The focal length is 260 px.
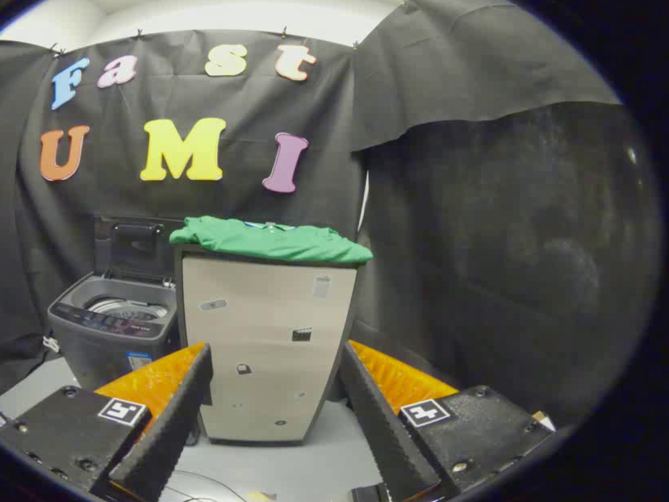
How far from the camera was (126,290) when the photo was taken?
600 mm

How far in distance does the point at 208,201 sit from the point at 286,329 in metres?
0.70

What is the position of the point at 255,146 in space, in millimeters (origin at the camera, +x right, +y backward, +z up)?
(-300, -929, 483)

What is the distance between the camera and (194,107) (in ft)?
2.57

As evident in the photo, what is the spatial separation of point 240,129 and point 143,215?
572mm

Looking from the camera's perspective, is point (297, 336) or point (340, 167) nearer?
point (297, 336)

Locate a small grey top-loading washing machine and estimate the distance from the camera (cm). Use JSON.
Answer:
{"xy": [113, 335], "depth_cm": 39.1}

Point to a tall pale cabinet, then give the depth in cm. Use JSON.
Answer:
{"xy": [266, 347], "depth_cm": 52.0}

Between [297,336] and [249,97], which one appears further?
[249,97]

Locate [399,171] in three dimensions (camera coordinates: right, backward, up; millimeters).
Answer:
(238, -849, 310)

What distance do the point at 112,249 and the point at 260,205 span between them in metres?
0.61

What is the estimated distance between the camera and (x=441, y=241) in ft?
2.29

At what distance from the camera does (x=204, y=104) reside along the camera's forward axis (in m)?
0.80

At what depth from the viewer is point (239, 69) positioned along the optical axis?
793 mm

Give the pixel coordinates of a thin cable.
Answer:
(202, 499)

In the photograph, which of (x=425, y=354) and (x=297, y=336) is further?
(x=425, y=354)

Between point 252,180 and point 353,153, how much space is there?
43.5 centimetres

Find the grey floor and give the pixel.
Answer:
(290, 464)

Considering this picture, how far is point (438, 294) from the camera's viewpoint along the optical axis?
0.71m

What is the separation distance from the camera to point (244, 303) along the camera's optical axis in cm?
47.5

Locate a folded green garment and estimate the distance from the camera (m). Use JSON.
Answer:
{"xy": [271, 240], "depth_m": 0.531}

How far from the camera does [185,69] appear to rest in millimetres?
701
